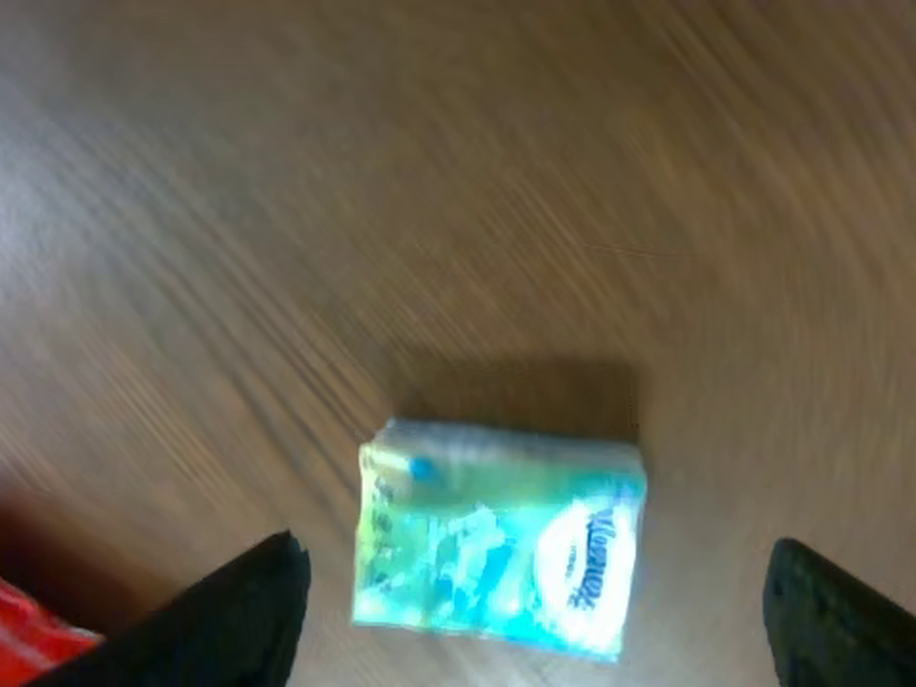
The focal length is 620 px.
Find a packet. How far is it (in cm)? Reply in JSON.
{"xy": [497, 531], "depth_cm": 15.9}
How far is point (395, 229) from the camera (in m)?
0.181
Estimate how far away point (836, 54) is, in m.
0.169
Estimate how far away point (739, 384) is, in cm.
17.9
